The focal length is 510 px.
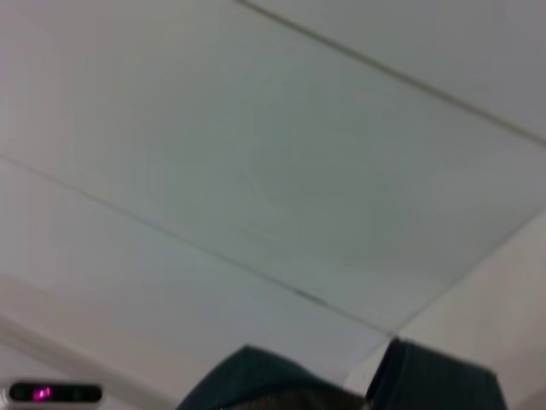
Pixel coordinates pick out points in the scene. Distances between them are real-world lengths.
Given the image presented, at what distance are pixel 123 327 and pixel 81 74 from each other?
0.613 meters

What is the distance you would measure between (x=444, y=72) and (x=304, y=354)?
0.576m

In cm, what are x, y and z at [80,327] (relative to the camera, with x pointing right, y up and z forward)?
(-42.2, -25.6, 110.8)

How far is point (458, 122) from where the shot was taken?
468mm

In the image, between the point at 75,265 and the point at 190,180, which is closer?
the point at 190,180

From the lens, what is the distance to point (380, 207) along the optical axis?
1.899 feet

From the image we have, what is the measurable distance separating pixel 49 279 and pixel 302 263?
55.0cm

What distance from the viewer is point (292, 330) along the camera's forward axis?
0.828 m

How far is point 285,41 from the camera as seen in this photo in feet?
1.516

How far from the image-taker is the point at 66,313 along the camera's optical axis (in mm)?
1075

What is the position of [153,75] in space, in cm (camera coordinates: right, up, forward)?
(-12.9, 13.4, 53.1)

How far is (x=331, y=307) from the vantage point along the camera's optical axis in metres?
0.754

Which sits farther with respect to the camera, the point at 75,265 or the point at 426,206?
the point at 75,265

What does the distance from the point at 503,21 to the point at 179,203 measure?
0.432 m

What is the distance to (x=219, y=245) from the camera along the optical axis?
715mm

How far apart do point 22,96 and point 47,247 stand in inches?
13.62

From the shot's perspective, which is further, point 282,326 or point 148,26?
point 282,326

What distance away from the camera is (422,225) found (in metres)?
0.581

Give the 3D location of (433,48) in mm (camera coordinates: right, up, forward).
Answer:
(126, 129, 423)

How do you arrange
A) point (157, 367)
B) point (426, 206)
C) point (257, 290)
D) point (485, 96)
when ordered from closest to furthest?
point (485, 96) → point (426, 206) → point (257, 290) → point (157, 367)

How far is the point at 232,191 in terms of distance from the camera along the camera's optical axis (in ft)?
2.049

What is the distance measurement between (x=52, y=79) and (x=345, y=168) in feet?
1.111

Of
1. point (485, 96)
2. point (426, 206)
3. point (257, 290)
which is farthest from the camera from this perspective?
point (257, 290)
